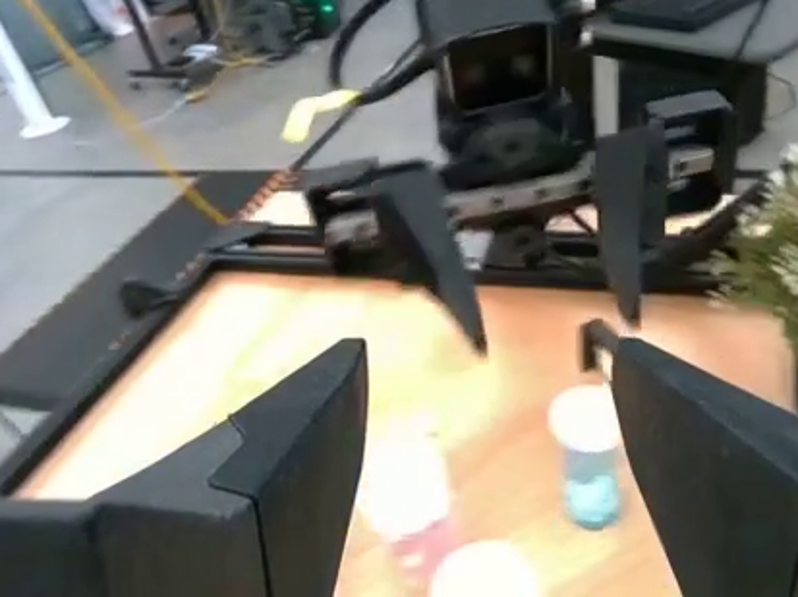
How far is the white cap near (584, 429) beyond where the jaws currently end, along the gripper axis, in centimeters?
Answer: 10.2 cm.
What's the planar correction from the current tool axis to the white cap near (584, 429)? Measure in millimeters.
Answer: Right: 45 mm, then down: 87 mm.
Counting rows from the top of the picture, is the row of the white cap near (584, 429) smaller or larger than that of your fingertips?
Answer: Larger.
